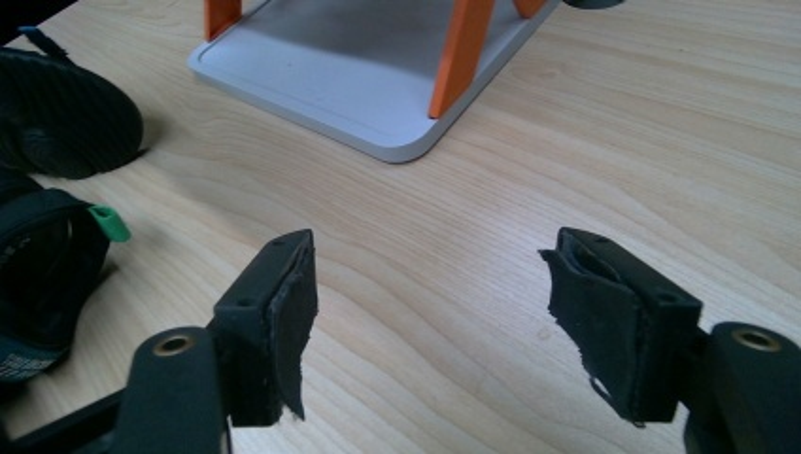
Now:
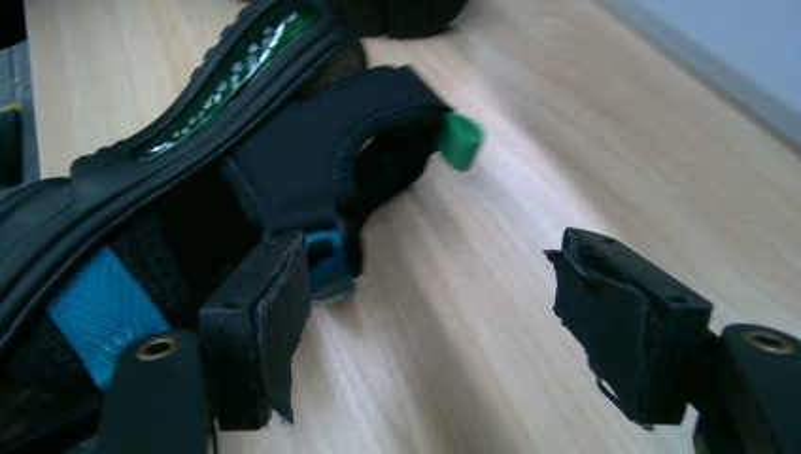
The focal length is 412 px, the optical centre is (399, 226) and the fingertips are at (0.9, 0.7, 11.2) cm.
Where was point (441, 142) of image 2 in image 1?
[100, 227]
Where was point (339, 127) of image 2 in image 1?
out of view
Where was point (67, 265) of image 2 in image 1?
out of view
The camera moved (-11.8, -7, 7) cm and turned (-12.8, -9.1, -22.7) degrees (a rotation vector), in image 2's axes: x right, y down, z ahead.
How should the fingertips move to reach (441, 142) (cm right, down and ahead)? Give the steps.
Match in image 1: (100, 227)
Lens distortion: small
With the camera's turn undone = (100, 227) rotated by (12.8, 9.1, 22.7) degrees = (215, 40)
Disparity in x = 215 - 441 = -226 px
Pixels from centre = 215 - 399 = -184 px
Depth = (focal length * move right - pixels from centre * move ahead) / disparity = (412 * (-11.8) - (-184) * 7) / (-226) = (-4861.6 - (-1288)) / (-226) = -3573.6 / (-226) = 15.8 cm
Right of the camera = (x - centre x) * depth / focal length = (441 - 399) * 15.8 / 412 = 1.6 cm
Down from the camera = (y - centre y) * depth / focal length = (142 - 226) * 15.8 / 412 = -3.2 cm
From the fingertips = (right, down, depth) - fingertips = (1.6, -3.2, 15.8) - (0.9, 0.7, 11.2) = (0.7, -3.9, 4.6) cm
Is that point where the fingertips would close? no
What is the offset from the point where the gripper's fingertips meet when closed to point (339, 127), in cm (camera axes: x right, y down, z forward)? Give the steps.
Match in image 1: out of view, so can't triangulate
Depth ~ 13.3 cm
Right of the camera = (x - centre x) * depth / focal length = (339 - 399) * 13.3 / 412 = -1.9 cm
Down from the camera = (y - centre y) * depth / focal length = (127 - 226) * 13.3 / 412 = -3.2 cm
From the fingertips = (right, down, depth) - fingertips = (-1.9, -3.2, 13.3) - (0.9, 0.7, 11.2) = (-2.8, -3.9, 2.1) cm
Is that point where the fingertips would close? no
